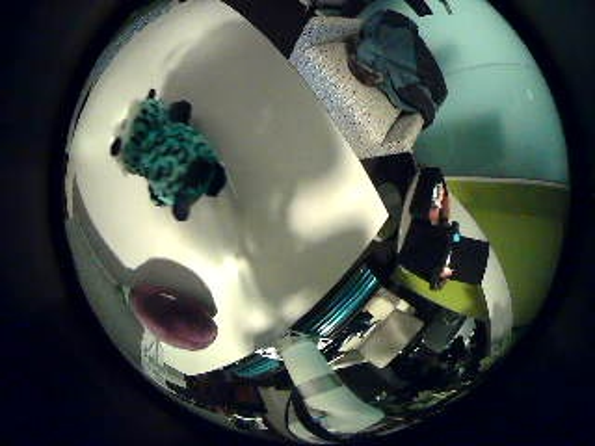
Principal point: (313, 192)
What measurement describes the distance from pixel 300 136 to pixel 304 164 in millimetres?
38

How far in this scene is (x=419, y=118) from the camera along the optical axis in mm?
651

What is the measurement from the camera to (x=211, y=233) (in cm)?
13.6

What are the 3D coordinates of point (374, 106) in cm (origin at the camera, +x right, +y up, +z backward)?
(33.5, 46.5, -67.2)

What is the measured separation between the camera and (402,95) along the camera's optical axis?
68.4 centimetres

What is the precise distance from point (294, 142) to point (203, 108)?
5.01 inches

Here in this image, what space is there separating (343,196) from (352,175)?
38 millimetres

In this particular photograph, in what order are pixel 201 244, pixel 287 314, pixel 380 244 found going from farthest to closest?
pixel 380 244 > pixel 287 314 > pixel 201 244

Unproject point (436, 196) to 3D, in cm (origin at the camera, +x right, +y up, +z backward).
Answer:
(95.9, -5.2, -87.6)

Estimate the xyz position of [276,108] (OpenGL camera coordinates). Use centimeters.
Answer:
(-5.2, 10.7, -16.3)

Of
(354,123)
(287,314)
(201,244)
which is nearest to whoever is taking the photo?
(201,244)

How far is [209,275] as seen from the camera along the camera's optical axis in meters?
0.13

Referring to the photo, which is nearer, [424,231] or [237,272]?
[237,272]

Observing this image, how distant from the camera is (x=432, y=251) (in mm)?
584

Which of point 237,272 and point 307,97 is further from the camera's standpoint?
point 307,97

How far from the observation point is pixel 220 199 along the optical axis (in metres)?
0.14

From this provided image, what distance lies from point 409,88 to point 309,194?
1002mm

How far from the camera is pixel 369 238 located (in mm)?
247

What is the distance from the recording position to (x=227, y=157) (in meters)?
0.14

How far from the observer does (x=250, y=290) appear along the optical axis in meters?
0.16

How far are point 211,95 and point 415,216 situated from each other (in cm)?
104.9

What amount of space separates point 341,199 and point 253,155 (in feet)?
0.46

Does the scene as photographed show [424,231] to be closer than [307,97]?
No
